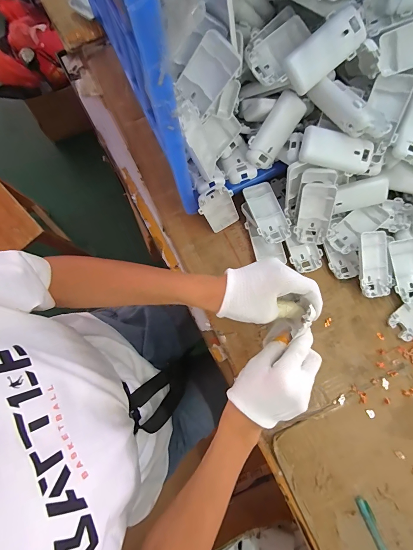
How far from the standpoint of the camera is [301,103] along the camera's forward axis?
0.387m

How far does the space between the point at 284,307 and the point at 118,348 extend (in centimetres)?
28.8

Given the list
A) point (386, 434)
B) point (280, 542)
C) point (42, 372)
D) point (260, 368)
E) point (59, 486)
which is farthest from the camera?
point (280, 542)

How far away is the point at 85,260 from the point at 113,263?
0.038 meters

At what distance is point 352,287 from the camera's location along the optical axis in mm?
471

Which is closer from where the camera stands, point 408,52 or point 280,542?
point 408,52

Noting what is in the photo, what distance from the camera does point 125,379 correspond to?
458 millimetres

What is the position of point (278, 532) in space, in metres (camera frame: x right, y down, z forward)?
(0.158, 0.564, 0.664)

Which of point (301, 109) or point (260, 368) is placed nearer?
point (260, 368)

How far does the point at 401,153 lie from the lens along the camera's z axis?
39.3 centimetres

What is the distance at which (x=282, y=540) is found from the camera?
66.1 centimetres

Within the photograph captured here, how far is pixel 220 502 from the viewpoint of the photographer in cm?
35.8

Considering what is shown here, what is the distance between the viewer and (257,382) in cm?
34.2

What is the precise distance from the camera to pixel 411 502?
41.7cm

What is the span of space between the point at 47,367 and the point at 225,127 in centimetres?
35.9

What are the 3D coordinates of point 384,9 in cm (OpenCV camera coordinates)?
(21.0, -31.4, 35.9)

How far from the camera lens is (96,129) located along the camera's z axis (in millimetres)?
508

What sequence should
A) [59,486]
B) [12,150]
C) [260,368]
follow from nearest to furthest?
[59,486] < [260,368] < [12,150]

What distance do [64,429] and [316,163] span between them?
416mm

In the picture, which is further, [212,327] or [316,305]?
[212,327]

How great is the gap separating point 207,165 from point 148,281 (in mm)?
174

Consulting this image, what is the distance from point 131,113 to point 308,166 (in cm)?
30.8

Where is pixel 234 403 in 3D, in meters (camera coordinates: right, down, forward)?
(0.033, 0.151, 0.357)
